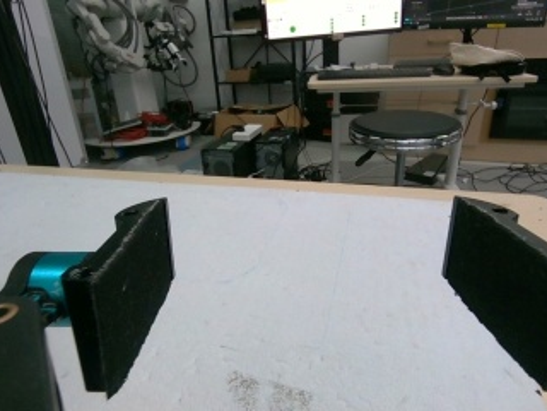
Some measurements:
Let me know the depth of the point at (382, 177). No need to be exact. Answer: 226 cm
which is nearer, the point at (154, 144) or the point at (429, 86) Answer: the point at (429, 86)
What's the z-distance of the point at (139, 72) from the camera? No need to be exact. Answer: 301 cm
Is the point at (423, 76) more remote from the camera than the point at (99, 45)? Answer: no
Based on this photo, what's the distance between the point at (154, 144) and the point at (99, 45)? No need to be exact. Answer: 87 cm
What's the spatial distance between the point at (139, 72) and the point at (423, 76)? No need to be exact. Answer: 238 cm
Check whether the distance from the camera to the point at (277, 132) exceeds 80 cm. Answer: yes
